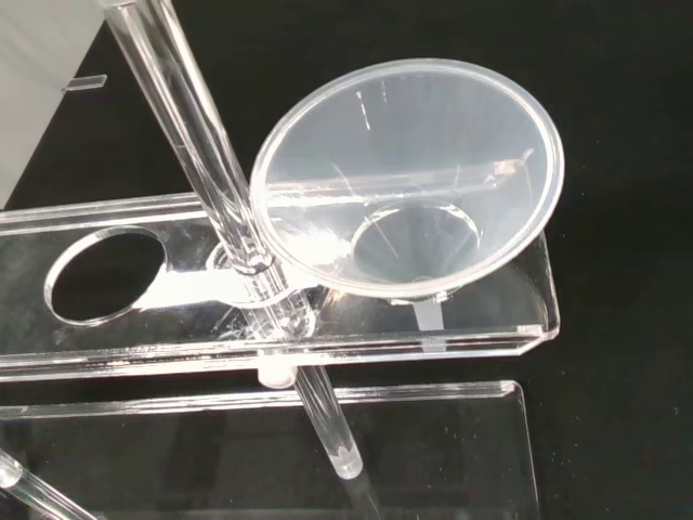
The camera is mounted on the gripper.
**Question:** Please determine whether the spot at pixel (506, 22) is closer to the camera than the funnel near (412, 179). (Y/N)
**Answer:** N

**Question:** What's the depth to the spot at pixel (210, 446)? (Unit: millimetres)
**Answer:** 397 mm

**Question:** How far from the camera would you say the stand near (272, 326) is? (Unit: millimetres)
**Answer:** 215 mm

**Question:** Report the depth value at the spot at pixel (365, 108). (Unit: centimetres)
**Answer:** 22.1 cm

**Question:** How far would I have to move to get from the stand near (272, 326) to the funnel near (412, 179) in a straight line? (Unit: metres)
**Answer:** 0.074 m

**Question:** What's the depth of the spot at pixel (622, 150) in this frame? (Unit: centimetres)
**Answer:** 49.6 cm

